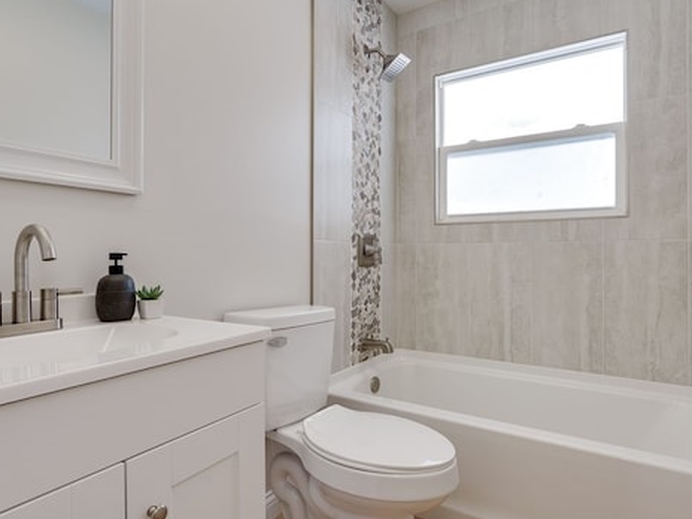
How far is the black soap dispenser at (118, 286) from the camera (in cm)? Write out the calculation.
Edge pixels: (115, 251), (115, 322)
Real size ≈ 18.4 cm
Size in the image = 322 - 251 = 71 px
Focal length ≈ 430 px
Depth = focal length * real size / size in the image = 430 * 18.4 / 71 = 111.4 cm
